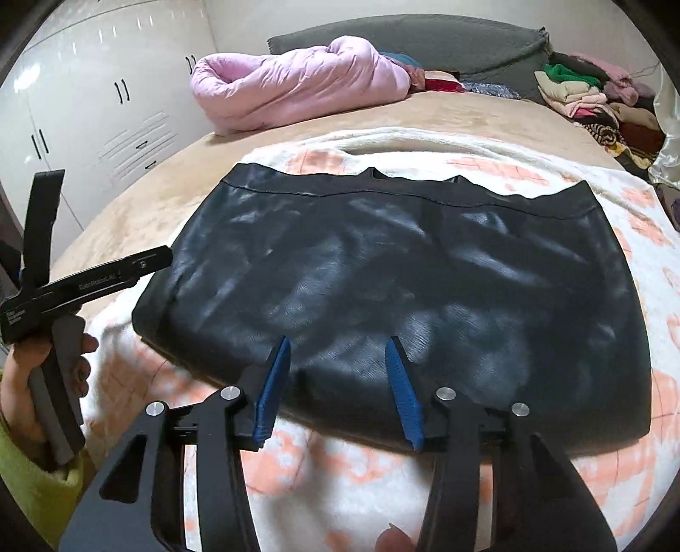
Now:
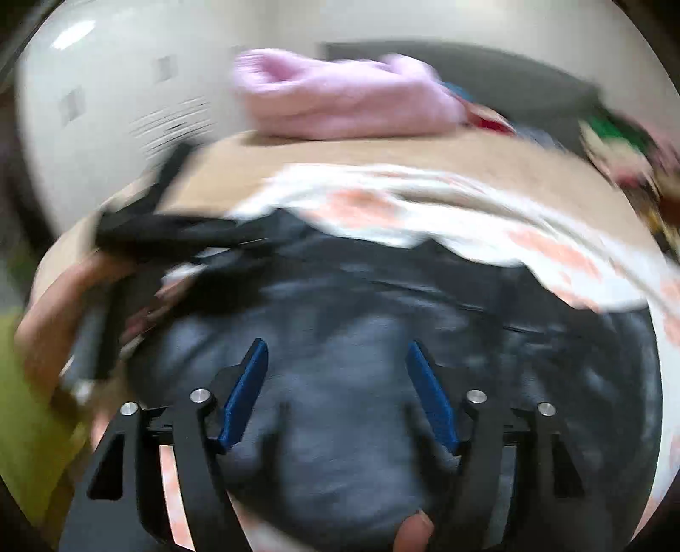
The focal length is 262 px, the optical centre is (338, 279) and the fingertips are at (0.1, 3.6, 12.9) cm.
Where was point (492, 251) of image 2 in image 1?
[433, 175]
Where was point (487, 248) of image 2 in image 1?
[426, 173]
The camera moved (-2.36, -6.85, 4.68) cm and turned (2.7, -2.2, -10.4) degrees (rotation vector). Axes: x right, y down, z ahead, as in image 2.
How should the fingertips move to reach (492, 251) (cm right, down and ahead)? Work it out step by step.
In image 1: (433, 175)
Lens distortion: too large to triangulate
Depth by eye ≈ 28.6 cm
Right of the camera ≈ 19.4 cm
Down from the camera ≈ -3.5 cm
From the fingertips = (right, down, depth) − fingertips = (19.4, -3.5, 28.6) − (0.1, 3.6, 12.9) = (19.3, -7.1, 15.7) cm
Between the fingers? no
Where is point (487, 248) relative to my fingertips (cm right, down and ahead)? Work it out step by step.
In image 1: (426, 173)
Lens distortion: too large to triangulate
Depth by eye ≈ 29.1 cm
Right of the camera ≈ 18.9 cm
Down from the camera ≈ -3.9 cm
From the fingertips = (right, down, depth) − fingertips = (18.9, -3.9, 29.1) − (0.1, 3.6, 12.9) = (18.8, -7.5, 16.2) cm
Between the fingers? no
